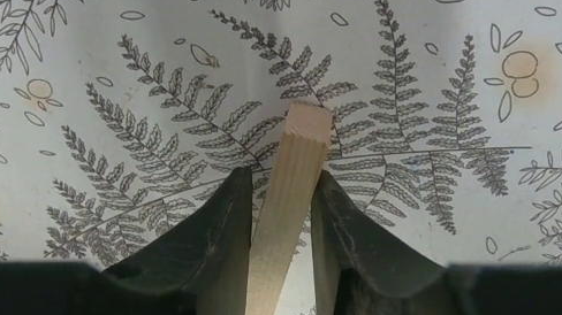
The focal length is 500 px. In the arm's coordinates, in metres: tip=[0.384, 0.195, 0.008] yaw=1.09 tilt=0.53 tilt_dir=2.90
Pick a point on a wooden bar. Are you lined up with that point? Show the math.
Wooden bar: pixel (289, 184)
Spot straight below the gripper: (281, 181)
Offset right in the picture ≈ 0.004 m
Offset up in the picture ≈ 0.007 m
Picture right, in the arm's axes = (cos(yaw), sin(yaw)) = (cos(1.09), sin(1.09)) = (0.462, 0.887)
Picture up, in the arm's axes = (-sin(yaw), cos(yaw)) = (-0.887, 0.462)
Move = offset right * picture right + offset up * picture up = 0.004 * (0.462, 0.887) + 0.007 * (-0.887, 0.462) = (-0.004, 0.007) m
New position = tip + move = (0.384, 0.195) + (-0.004, 0.007) = (0.380, 0.202) m
Distance to move = sqrt((-0.004)^2 + 0.007^2) = 0.008 m
Lined up (within 0.02 m)? 0.008 < 0.02, so yes
